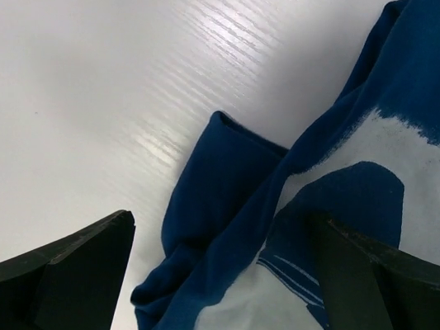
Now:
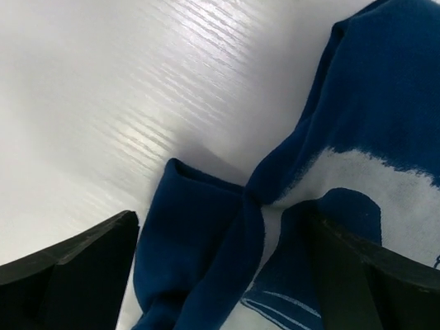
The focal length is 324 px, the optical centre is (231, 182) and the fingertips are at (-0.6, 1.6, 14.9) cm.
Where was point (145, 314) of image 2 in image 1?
[167, 258]
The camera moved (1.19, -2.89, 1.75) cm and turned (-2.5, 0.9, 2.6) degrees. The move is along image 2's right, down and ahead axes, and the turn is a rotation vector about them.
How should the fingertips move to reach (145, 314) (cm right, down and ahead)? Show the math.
In image 1: (167, 258)
Lens distortion: small
Without the rotation = (167, 258) rotated by (2.5, -0.9, -2.6) degrees = (166, 246)
Parallax in y = 246 - 314 = -68 px
Pixels from centre = 246 - 182 = 64 px
Depth = (focal length * move down - pixels from centre * move ahead) / parallax = (324 * (-2.89) - 64 * 1.75) / (-68) = (-936.36 - 112) / (-68) = -1048.36 / (-68) = 15.4 cm
Right of the camera = (x - centre x) * depth / focal length = (145 - 231) * 15.4 / 324 = -4.1 cm
Down from the camera = (y - centre y) * depth / focal length = (314 - 182) * 15.4 / 324 = 6.3 cm
From the fingertips = (right, down, depth) - fingertips = (-4.1, 6.3, 15.4) - (-0.6, 1.6, 14.9) = (-3.5, 4.7, 0.5) cm
Between the fingers? no
